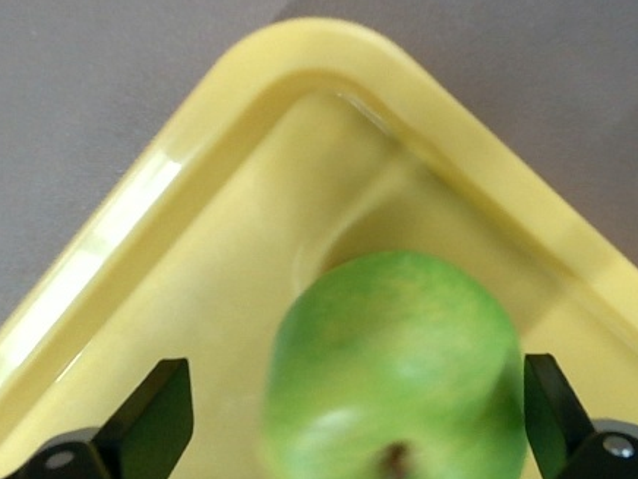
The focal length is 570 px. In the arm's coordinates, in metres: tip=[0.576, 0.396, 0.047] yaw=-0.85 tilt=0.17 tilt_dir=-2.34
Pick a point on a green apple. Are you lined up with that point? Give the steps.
Green apple: pixel (394, 407)
Where the gripper would land: (358, 366)
Error right in the picture: about 0.010 m
Error up in the picture: about 0.005 m (measured parallel to the ground, though from here the point appears below the landing spot)
Picture right, in the arm's axes = (cos(yaw), sin(yaw)) = (cos(-0.85), sin(-0.85)) = (0.660, -0.751)
Picture up, in the arm's axes = (-sin(yaw), cos(yaw)) = (0.751, 0.660)
Move = error right * picture right + error up * picture up = 0.010 * (0.660, -0.751) + 0.005 * (0.751, 0.660) = (0.010, -0.004) m
Target = tip + move = (0.576, 0.396) + (0.010, -0.004) = (0.586, 0.392) m
Length of the move = sqrt(0.010^2 + (-0.004)^2) = 0.011 m
Lined up (within 0.02 m)? 0.011 < 0.02, so yes
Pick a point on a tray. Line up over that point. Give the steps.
Tray: pixel (315, 151)
Where the gripper would land: (358, 366)
Error right in the picture: about -0.014 m
Error up in the picture: about 0.054 m
Picture right, in the arm's axes = (cos(yaw), sin(yaw)) = (cos(-0.85), sin(-0.85)) = (0.660, -0.751)
Picture up, in the arm's axes = (-sin(yaw), cos(yaw)) = (0.751, 0.660)
Move = error right * picture right + error up * picture up = -0.014 * (0.660, -0.751) + 0.054 * (0.751, 0.660) = (0.031, 0.046) m
Target = tip + move = (0.576, 0.396) + (0.031, 0.046) = (0.607, 0.442) m
Length of the move = sqrt(0.031^2 + 0.046^2) = 0.055 m
Already lined up (within 0.02 m)? 0.055 >= 0.02, so no
